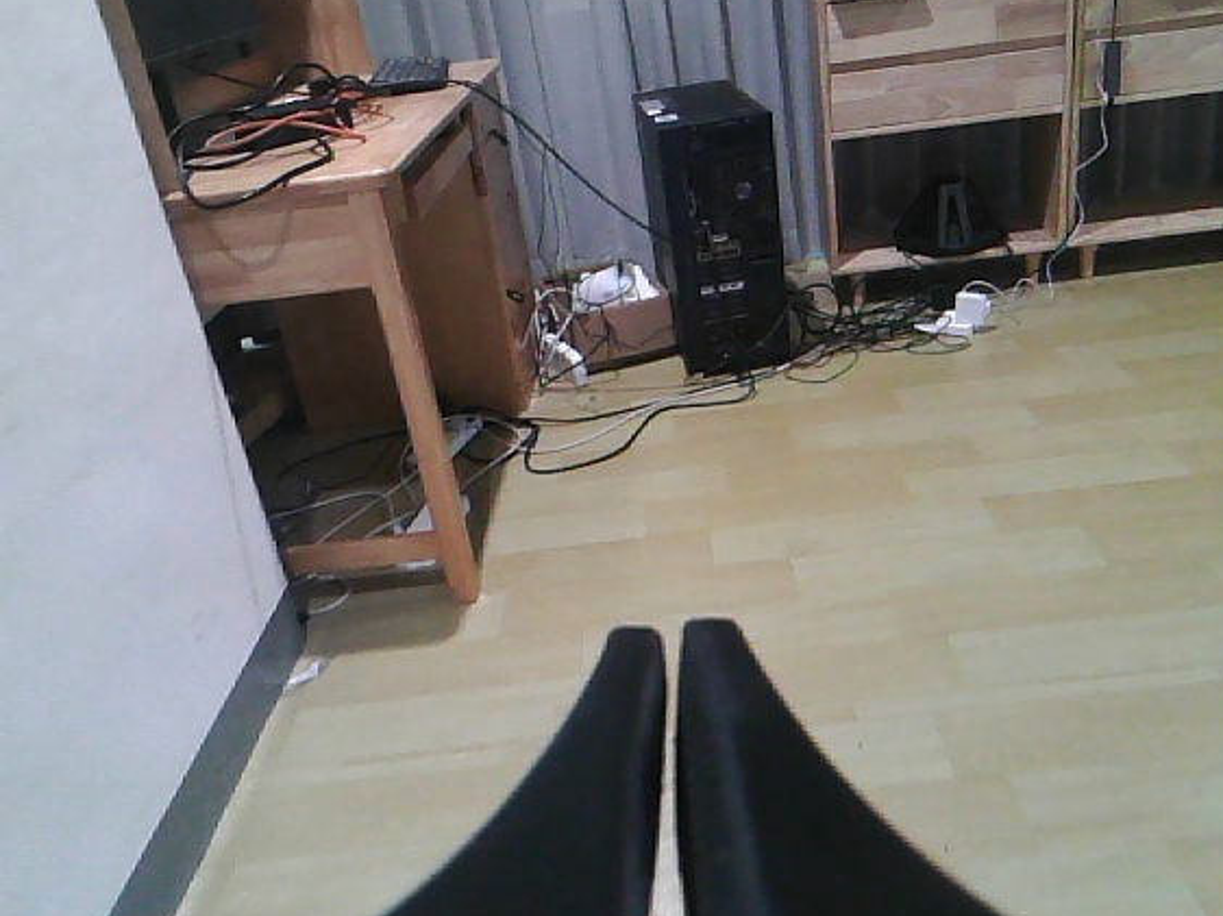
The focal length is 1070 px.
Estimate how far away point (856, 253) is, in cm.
288.1
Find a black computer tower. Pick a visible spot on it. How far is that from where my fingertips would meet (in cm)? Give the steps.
Where the fingertips would meet: at (674, 695), depth ≈ 12.0 cm
Black computer tower: at (703, 131), depth ≈ 228.5 cm
Forward = object depth − fingertip depth = 228.5 − 12.0 = 216.5 cm
Right of the fingertips ≈ 6.7 cm
Down from the fingertips ≈ -65.8 cm
Total distance = √(forward² + right² + down²) = √(216.5² + 6.7² + (-65.8)²) = 226.4 cm
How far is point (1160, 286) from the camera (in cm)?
271.9
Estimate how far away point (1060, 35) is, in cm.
251.6
